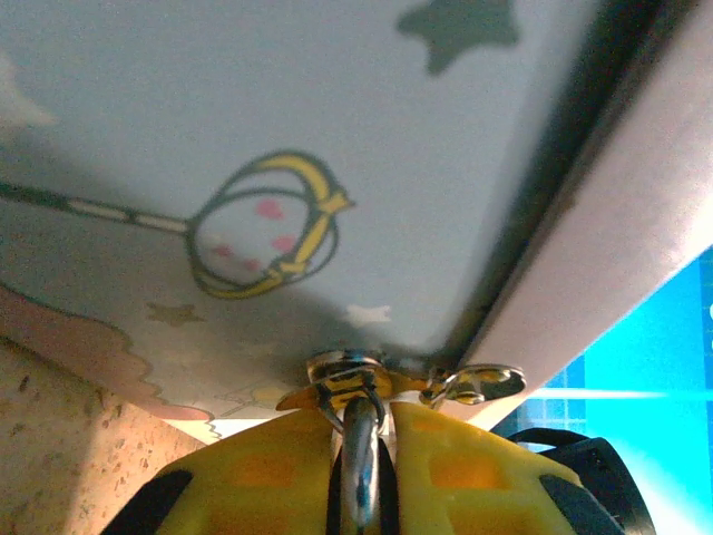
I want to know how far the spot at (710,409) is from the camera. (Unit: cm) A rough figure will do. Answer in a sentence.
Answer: Looking through the camera, the spot at (710,409) is about 70cm away.
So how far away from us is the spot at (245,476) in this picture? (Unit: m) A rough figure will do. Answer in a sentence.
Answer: Relative to the camera, the spot at (245,476) sits at a depth of 0.07m.
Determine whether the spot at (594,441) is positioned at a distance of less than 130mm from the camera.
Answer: no
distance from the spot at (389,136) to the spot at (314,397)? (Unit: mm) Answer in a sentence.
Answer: The distance from the spot at (389,136) to the spot at (314,397) is 57mm.
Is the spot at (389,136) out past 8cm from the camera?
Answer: no
